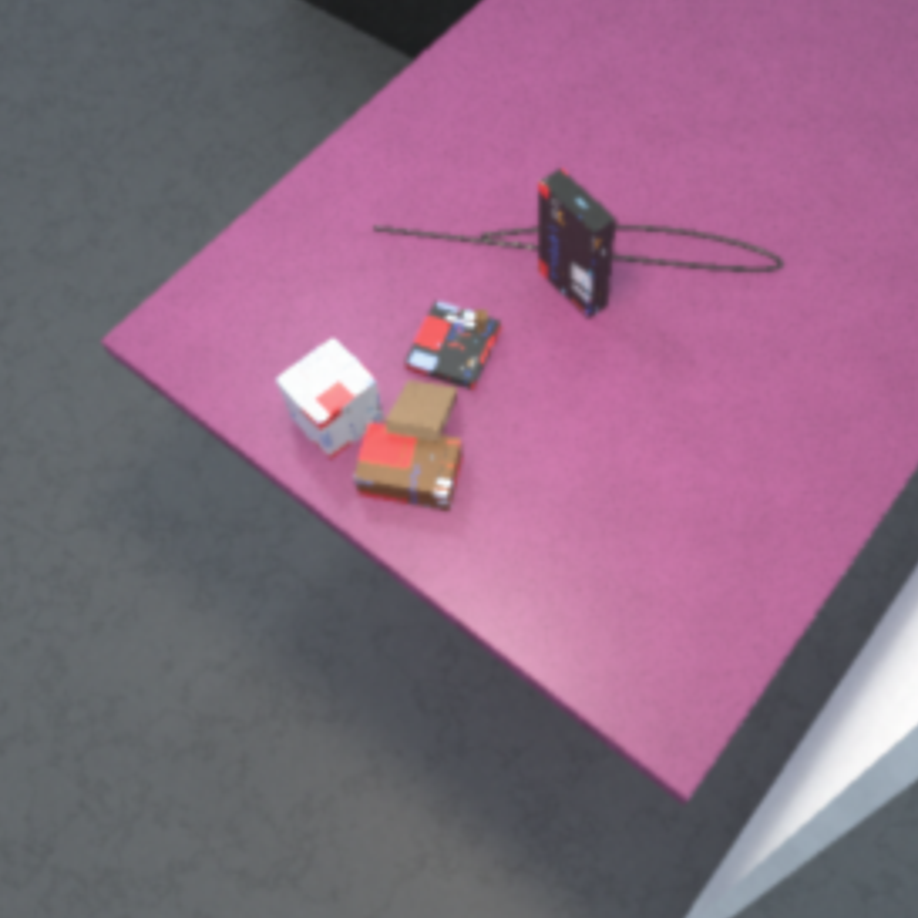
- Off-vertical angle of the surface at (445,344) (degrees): 90 degrees
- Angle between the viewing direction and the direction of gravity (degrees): 28 degrees
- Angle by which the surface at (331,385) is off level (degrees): 1 degree
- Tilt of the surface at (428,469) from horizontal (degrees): 0 degrees
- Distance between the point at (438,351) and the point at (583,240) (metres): 0.199 metres
